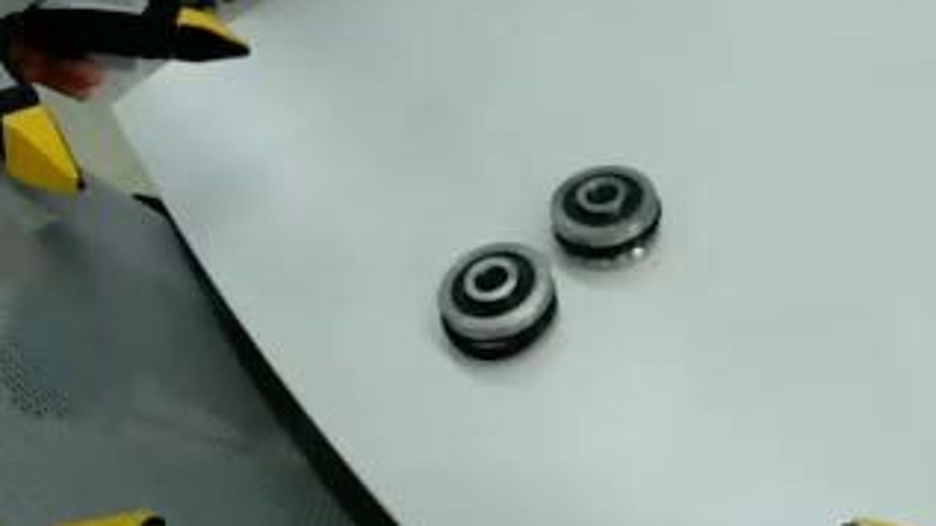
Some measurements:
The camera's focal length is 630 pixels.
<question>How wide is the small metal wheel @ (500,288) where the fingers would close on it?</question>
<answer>About 1.6 in.</answer>
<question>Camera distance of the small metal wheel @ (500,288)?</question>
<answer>About 8.6 in.</answer>
